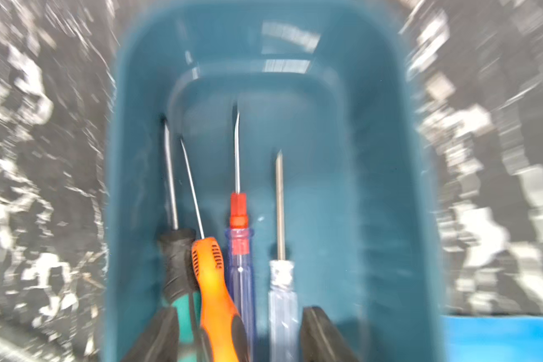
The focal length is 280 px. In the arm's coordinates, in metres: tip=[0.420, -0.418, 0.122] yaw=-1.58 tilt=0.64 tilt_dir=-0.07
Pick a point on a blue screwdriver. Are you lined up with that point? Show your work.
Blue screwdriver: pixel (241, 279)
Spot straight below the gripper: (235, 271)
Error right in the picture ≈ 0.004 m
Error up in the picture ≈ -0.005 m
Picture right, in the arm's axes = (cos(yaw), sin(yaw)) = (cos(-1.58), sin(-1.58)) = (-0.009, -1.000)
Picture up, in the arm's axes = (-sin(yaw), cos(yaw)) = (1.000, -0.009)
Move = error right * picture right + error up * picture up = 0.004 * (-0.009, -1.000) + (-0.005) * (1.000, -0.009) = (-0.005, -0.004) m
Goal = tip + move = (0.420, -0.418) + (-0.005, -0.004) = (0.415, -0.422) m
Distance to move = sqrt((-0.005)^2 + (-0.004)^2) = 0.006 m
Lined up (within 0.02 m)? 0.006 < 0.02, so yes
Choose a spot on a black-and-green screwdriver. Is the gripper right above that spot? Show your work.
Black-and-green screwdriver: pixel (175, 265)
Spot straight below the gripper: (235, 271)
Error right in the picture ≈ -0.037 m
Error up in the picture ≈ 0.006 m
Picture right, in the arm's axes = (cos(yaw), sin(yaw)) = (cos(-1.58), sin(-1.58)) = (-0.009, -1.000)
Picture up, in the arm's axes = (-sin(yaw), cos(yaw)) = (1.000, -0.009)
Move = error right * picture right + error up * picture up = -0.037 * (-0.009, -1.000) + 0.006 * (1.000, -0.009) = (0.006, 0.037) m
Goal = tip + move = (0.420, -0.418) + (0.006, 0.037) = (0.426, -0.381) m
Distance to move = sqrt(0.006^2 + 0.037^2) = 0.037 m
Lined up (within 0.02 m)? 0.037 >= 0.02, so no
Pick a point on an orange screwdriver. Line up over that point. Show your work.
Orange screwdriver: pixel (218, 309)
Spot straight below the gripper: (235, 271)
Error right in the picture ≈ -0.010 m
Error up in the picture ≈ -0.018 m
Picture right, in the arm's axes = (cos(yaw), sin(yaw)) = (cos(-1.58), sin(-1.58)) = (-0.009, -1.000)
Picture up, in the arm's axes = (-sin(yaw), cos(yaw)) = (1.000, -0.009)
Move = error right * picture right + error up * picture up = -0.010 * (-0.009, -1.000) + (-0.018) * (1.000, -0.009) = (-0.018, 0.010) m
Goal = tip + move = (0.420, -0.418) + (-0.018, 0.010) = (0.402, -0.408) m
Distance to move = sqrt((-0.018)^2 + 0.010^2) = 0.021 m
Lined up before the move (within 0.02 m)? 0.021 >= 0.02, so no
